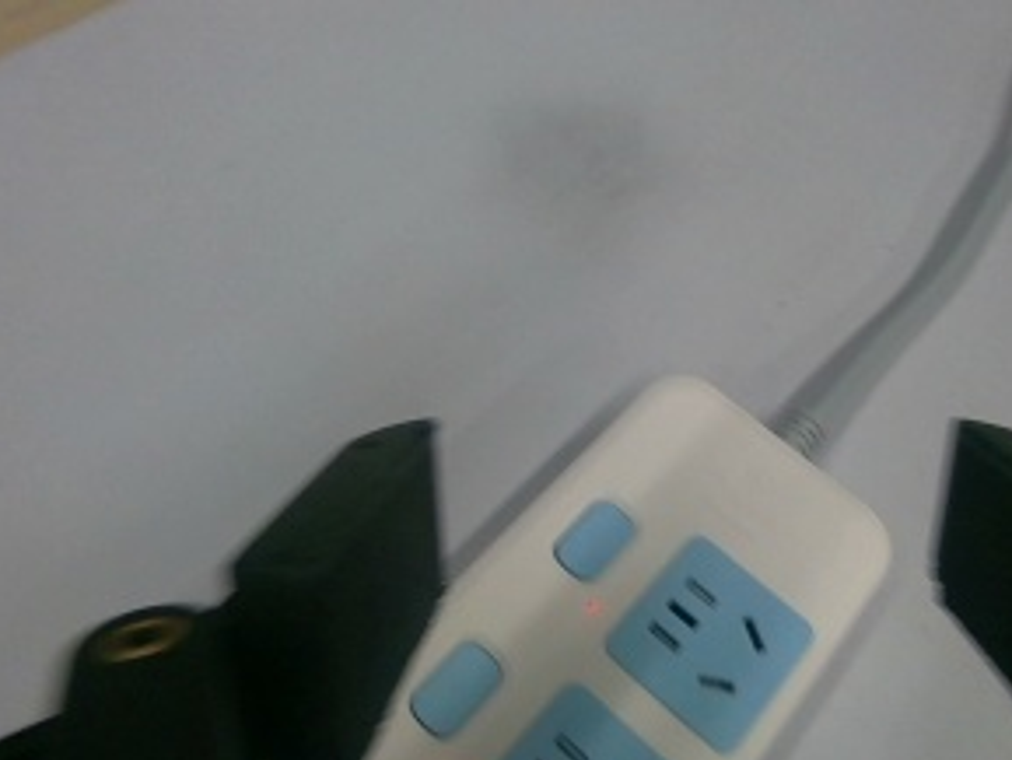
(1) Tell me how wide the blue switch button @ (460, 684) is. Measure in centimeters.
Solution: 1.1 cm
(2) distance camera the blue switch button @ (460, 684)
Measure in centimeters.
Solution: 15.1 cm
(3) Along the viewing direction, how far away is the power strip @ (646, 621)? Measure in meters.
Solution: 0.160 m
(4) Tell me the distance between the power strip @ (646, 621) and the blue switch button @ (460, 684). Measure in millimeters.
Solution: 40 mm
